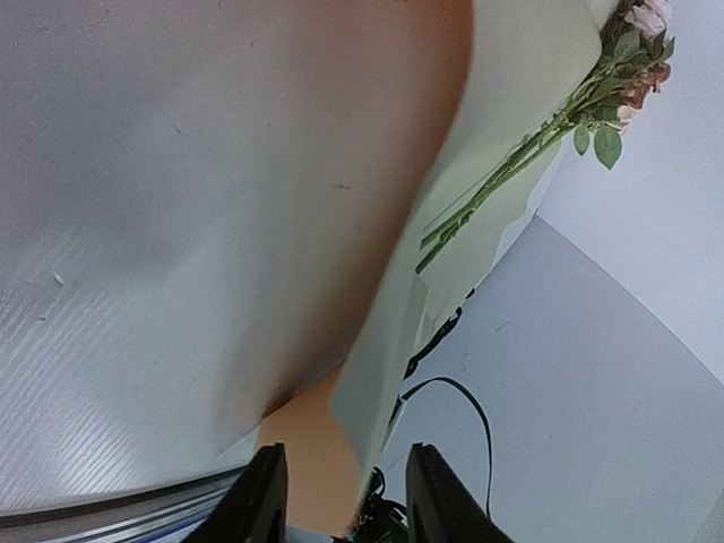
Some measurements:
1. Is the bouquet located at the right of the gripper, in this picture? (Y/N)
Y
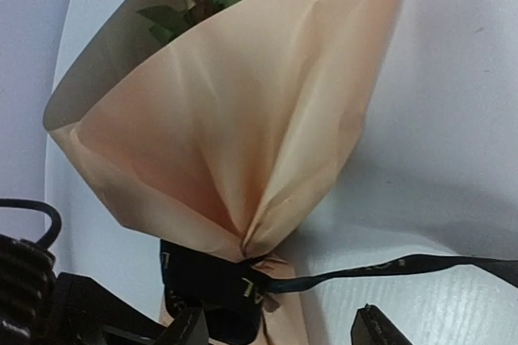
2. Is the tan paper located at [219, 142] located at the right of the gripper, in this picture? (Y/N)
N
